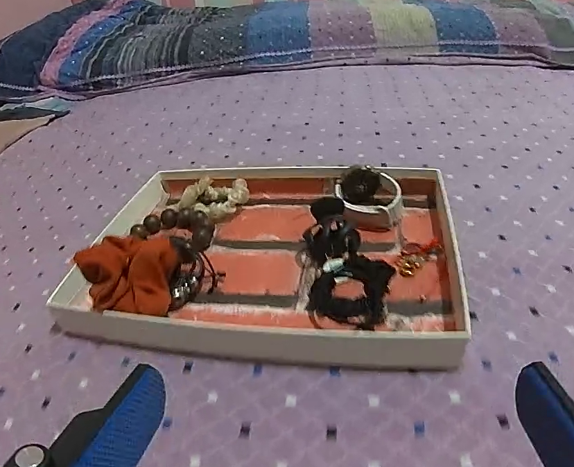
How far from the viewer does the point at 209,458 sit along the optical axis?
0.232 m

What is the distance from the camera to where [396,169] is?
0.450 metres

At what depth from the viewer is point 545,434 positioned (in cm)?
8.0

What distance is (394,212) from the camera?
1.328 ft

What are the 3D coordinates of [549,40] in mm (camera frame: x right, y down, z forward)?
(719, -556, 952)

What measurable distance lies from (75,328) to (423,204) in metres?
0.367

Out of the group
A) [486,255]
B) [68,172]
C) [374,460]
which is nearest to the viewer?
[374,460]

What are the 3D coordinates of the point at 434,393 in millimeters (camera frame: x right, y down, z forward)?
(94, 104, 252)

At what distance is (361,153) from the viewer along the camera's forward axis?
0.559 m

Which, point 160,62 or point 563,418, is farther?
point 160,62

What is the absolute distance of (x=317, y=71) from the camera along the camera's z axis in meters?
0.989

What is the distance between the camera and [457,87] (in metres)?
0.827

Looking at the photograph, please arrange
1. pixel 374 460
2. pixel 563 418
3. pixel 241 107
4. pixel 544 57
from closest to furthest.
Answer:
pixel 563 418, pixel 374 460, pixel 241 107, pixel 544 57

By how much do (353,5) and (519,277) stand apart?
41.12 inches

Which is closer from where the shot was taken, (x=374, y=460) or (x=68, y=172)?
(x=374, y=460)

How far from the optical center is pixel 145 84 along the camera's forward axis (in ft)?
3.585

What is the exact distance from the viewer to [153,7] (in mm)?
1450

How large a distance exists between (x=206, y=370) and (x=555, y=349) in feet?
0.841

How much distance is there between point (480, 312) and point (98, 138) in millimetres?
732

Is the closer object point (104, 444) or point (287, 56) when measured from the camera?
point (104, 444)

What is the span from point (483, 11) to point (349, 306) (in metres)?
1.083

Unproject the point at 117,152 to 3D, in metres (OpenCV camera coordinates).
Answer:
(-0.296, -0.141, 0.696)

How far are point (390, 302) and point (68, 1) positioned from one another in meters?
1.995
